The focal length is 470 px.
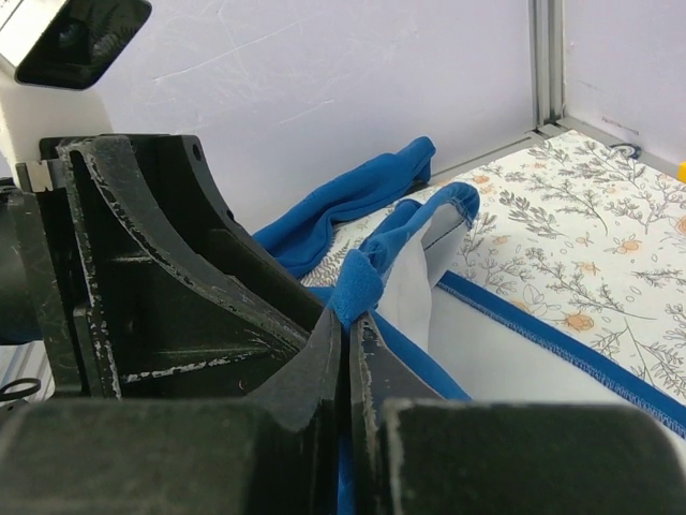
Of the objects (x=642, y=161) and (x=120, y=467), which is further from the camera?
(x=642, y=161)

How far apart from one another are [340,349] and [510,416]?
7.7 centimetres

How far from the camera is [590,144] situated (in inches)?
22.42

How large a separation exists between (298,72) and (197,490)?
1.972 feet

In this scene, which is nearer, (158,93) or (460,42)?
(158,93)

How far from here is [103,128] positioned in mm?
173

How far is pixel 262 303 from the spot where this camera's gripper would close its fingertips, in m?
0.034

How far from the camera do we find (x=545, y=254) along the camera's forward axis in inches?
17.46

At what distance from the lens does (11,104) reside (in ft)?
0.452

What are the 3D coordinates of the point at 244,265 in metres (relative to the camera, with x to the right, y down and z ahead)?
(-0.041, 0.003, 0.195)

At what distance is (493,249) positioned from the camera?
1.548 ft

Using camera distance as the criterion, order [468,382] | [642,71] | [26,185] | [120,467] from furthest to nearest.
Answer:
[642,71]
[468,382]
[26,185]
[120,467]

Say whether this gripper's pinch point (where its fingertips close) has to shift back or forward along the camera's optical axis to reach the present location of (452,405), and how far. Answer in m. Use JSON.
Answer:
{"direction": "back", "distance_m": 0.115}

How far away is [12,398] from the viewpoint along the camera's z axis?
1.619 feet

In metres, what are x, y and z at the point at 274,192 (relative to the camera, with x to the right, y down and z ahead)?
(-0.096, -0.091, 0.657)

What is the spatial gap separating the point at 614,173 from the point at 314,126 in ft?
1.203

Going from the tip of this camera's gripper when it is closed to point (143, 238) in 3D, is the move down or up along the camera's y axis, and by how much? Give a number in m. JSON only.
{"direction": "up", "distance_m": 0.026}

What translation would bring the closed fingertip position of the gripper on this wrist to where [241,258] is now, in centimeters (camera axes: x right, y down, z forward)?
(-4.3, -2.0, 4.5)

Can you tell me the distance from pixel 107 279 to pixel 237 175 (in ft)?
1.653

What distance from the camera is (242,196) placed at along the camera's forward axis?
0.650m

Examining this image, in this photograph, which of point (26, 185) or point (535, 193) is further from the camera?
point (535, 193)

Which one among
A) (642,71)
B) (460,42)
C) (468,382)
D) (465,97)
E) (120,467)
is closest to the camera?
(120,467)

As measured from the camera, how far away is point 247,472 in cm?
3.1

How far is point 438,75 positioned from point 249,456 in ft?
2.165

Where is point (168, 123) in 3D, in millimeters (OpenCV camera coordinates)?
(-214, -164, 572)

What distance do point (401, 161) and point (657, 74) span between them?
0.293m

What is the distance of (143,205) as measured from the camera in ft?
0.482
